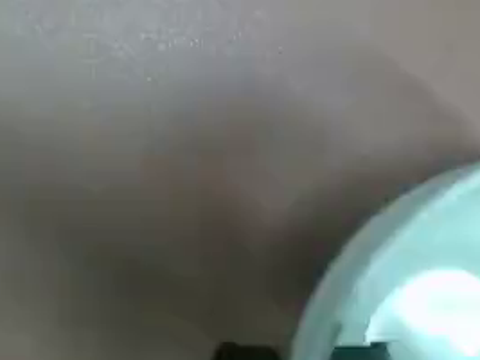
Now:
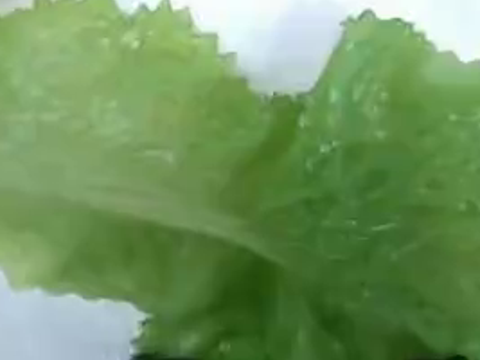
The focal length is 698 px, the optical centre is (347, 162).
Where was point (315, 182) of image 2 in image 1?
out of view
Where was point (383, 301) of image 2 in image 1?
out of view
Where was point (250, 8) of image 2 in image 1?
out of view
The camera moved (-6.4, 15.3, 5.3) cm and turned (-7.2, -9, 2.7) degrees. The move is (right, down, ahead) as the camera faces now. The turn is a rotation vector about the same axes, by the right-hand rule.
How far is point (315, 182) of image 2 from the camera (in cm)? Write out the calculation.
In image 1: out of view, so can't triangulate
Estimated depth: about 14.7 cm
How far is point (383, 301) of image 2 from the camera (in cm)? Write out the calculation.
In image 1: out of view, so can't triangulate
Estimated depth: about 14.4 cm
